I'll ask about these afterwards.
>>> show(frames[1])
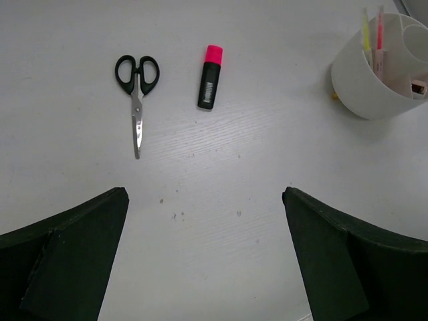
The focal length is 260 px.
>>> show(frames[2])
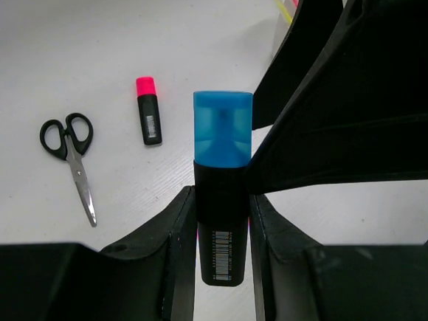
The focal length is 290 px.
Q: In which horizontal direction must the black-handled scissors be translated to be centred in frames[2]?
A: right
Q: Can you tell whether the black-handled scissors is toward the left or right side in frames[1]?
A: left
